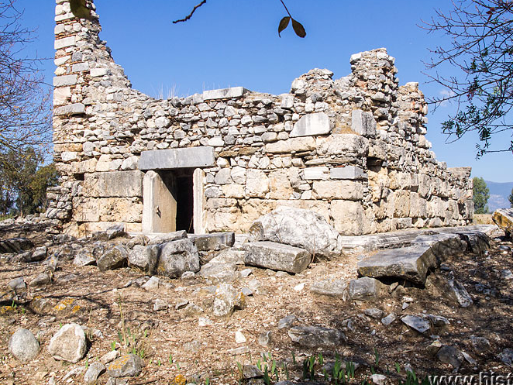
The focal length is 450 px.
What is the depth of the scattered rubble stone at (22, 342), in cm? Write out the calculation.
Edges: (22, 328), (22, 361)
Real size ≈ 28.0 cm
Size in the image = 361 - 328 = 33 px
Distance = focal length · real size / size in the image = 450 · 28.0 / 33 = 381.8 cm
